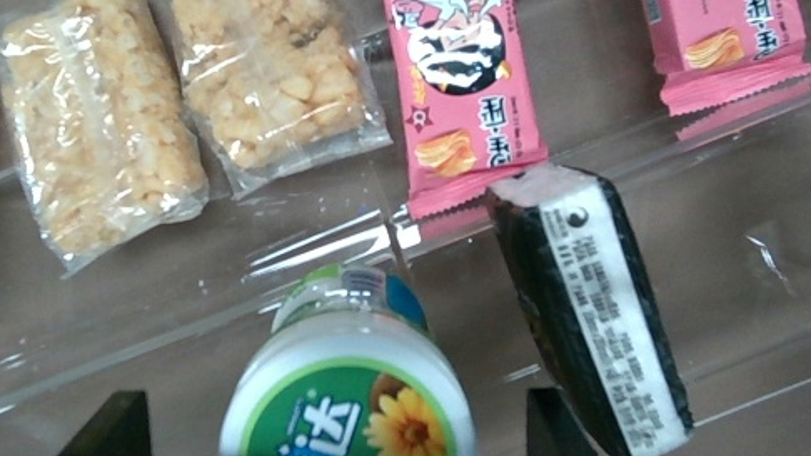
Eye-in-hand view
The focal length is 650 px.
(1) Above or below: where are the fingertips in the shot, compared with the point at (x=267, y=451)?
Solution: above
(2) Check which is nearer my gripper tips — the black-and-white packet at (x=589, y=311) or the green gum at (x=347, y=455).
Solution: the green gum
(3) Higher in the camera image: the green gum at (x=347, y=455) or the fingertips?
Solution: the fingertips
